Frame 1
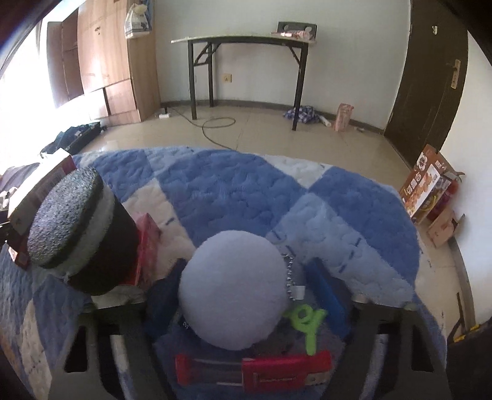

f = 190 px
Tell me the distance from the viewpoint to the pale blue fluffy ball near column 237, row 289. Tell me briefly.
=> About 0.082 m.
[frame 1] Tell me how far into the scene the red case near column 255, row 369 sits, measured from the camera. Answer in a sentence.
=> It's 0.075 m away.
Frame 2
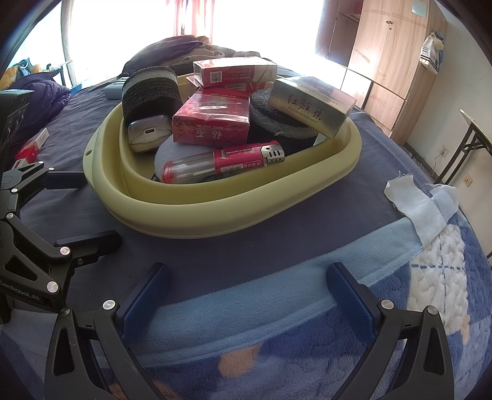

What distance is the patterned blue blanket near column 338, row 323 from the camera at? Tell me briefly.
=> Estimated at 0.091 m.
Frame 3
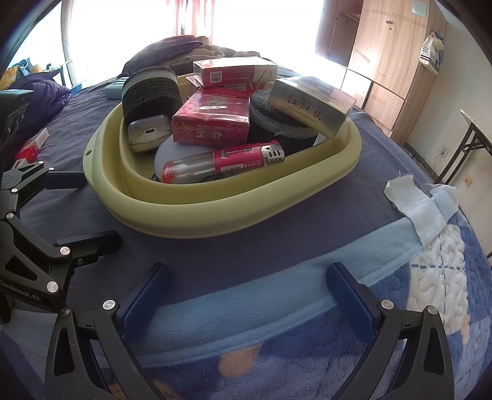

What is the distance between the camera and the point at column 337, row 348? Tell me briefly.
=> Roughly 0.080 m from the viewpoint.
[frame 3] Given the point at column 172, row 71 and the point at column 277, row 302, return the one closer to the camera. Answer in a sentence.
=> The point at column 277, row 302 is nearer the lens.
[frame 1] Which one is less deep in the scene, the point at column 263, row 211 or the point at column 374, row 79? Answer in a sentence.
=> The point at column 263, row 211 is in front.
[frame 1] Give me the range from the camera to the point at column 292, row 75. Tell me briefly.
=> 1.250 m or so.
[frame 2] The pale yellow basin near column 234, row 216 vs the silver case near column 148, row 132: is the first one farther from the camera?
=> no
